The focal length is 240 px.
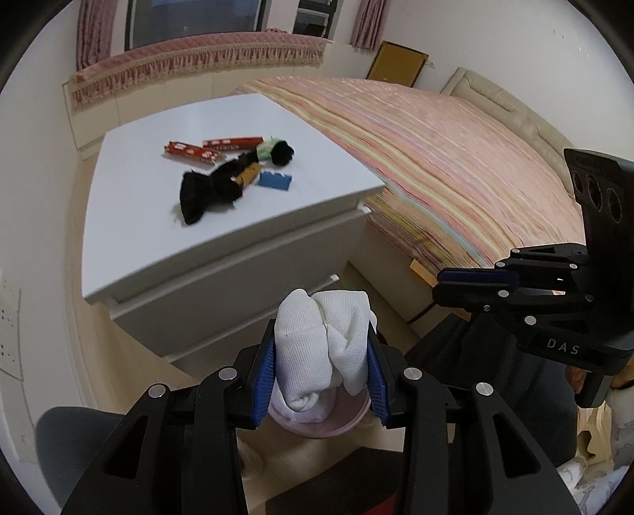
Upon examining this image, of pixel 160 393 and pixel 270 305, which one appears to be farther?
pixel 270 305

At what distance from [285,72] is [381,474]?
7.382ft

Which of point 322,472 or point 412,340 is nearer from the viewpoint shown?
point 322,472

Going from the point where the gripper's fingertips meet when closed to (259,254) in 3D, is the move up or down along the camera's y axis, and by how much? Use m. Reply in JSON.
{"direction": "up", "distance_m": 0.049}

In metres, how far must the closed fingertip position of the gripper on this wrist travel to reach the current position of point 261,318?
0.278

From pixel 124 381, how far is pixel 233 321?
0.474m

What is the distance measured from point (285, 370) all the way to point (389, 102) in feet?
3.639

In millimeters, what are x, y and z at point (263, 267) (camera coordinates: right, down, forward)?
(-64, -1, 275)

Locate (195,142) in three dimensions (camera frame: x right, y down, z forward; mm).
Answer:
(-171, -173, 270)

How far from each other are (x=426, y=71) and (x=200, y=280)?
3008 mm

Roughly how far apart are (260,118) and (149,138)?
0.186 metres

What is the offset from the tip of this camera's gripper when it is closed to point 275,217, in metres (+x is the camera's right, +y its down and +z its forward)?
(-0.040, -0.082, 0.089)

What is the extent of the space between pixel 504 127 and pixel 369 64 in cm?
191.2

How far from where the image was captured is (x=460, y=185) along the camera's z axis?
1.640ft

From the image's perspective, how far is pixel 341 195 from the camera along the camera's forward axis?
253mm

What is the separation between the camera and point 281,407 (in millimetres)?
505

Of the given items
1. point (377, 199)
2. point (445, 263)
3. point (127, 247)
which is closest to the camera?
point (127, 247)

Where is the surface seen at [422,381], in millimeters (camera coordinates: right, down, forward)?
(34, 38, 70)

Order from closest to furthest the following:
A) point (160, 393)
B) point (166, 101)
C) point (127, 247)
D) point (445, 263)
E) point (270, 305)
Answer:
point (160, 393) → point (127, 247) → point (270, 305) → point (445, 263) → point (166, 101)

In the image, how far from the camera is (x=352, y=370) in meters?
0.093

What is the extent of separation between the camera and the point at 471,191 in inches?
19.61

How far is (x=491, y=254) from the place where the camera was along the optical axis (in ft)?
1.319

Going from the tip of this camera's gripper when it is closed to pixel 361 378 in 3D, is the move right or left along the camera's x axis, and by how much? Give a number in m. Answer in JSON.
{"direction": "right", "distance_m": 0.018}

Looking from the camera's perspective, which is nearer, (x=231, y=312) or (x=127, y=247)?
(x=127, y=247)

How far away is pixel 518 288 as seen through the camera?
0.377 feet

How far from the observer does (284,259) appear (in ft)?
0.948

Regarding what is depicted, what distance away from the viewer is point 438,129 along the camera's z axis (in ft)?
2.510
